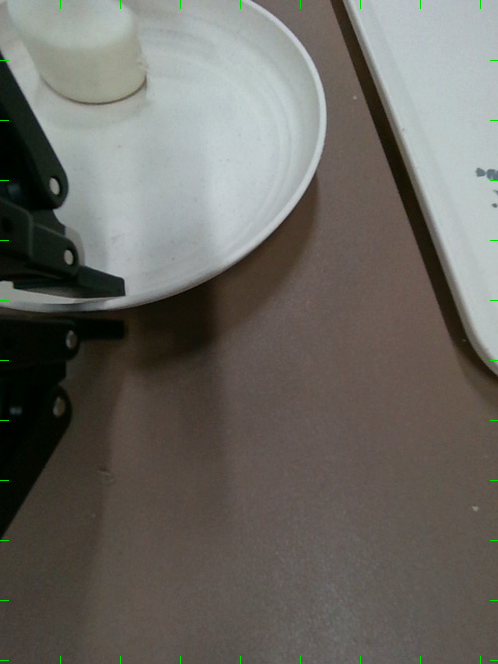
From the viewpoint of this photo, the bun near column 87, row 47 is 18.6cm away.
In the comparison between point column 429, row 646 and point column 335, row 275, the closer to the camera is point column 429, row 646.
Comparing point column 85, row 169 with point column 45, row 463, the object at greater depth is point column 85, row 169.
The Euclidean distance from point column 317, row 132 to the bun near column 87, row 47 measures 11.6cm.
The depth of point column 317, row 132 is 17.2cm.
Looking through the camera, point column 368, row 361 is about 16.0cm away.
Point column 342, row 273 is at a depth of 17.4cm.
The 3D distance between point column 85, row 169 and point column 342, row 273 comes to 13.2cm.
